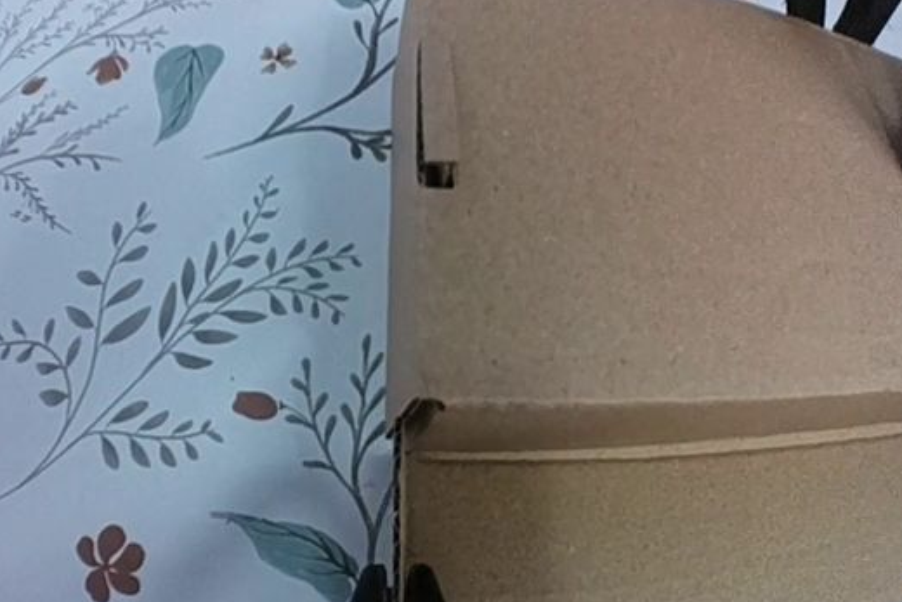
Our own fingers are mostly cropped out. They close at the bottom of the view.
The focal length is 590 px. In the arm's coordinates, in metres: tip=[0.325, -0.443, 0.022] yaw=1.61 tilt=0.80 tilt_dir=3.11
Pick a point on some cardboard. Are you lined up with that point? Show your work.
Cardboard: pixel (672, 271)
Going straight down, the gripper lands at: (397, 593)
Gap right in the image: about 0.038 m
Gap up in the image: about 0.048 m
Image right, in the arm's axes = (cos(yaw), sin(yaw)) = (cos(1.61), sin(1.61)) = (-0.039, 0.999)
Image up, in the arm's axes = (-sin(yaw), cos(yaw)) = (-0.999, -0.039)
Move = gap right * image right + gap up * image up = 0.038 * (-0.039, 0.999) + 0.048 * (-0.999, -0.039) = (-0.049, 0.036) m
Target = tip + move = (0.325, -0.443) + (-0.049, 0.036) = (0.276, -0.407) m
Distance to move = sqrt((-0.049)^2 + 0.036^2) = 0.061 m
Lined up (within 0.02 m)? 0.061 >= 0.02, so no
